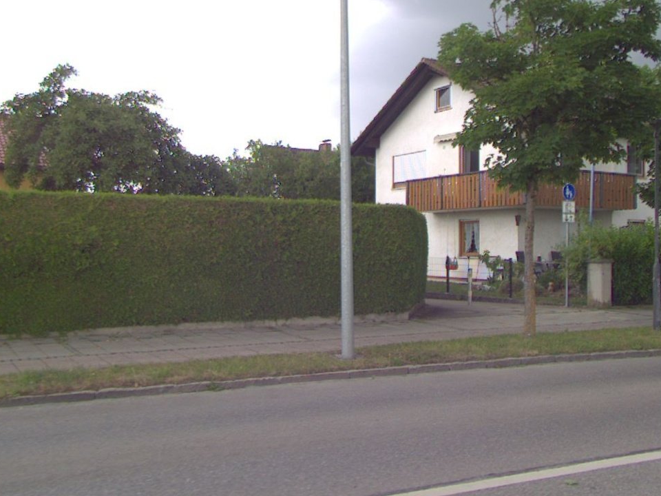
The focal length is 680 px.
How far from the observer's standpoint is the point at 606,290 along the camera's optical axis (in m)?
17.9

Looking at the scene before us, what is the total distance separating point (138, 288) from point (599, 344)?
7164 mm

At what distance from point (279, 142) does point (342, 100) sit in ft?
96.9

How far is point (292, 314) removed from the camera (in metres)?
12.4

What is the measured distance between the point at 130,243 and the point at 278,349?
2.85 metres

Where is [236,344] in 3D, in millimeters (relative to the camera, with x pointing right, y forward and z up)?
(-1393, 9873, -1358)

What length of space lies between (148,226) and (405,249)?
17.7ft

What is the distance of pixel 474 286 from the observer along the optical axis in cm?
2210

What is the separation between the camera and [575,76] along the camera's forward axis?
33.3 ft

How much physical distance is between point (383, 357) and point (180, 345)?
2914mm

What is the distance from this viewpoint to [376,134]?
3026 cm

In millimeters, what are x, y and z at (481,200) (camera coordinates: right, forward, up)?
(5016, 23312, 1533)

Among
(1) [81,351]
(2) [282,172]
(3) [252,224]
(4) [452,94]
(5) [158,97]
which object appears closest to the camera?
(1) [81,351]

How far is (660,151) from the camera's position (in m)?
14.4

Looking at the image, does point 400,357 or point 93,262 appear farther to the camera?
point 93,262

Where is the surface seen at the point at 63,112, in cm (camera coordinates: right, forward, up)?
(-613, 1498, 297)

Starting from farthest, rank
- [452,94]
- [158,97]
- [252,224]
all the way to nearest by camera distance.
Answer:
[452,94]
[158,97]
[252,224]

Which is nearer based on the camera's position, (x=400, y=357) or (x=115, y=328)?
(x=400, y=357)

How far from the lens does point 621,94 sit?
10.7 m

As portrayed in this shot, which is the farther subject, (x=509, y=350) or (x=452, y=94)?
(x=452, y=94)

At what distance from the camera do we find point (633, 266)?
59.6ft

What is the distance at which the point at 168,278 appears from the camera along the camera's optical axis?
35.5 ft

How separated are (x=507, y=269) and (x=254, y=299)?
1227 cm
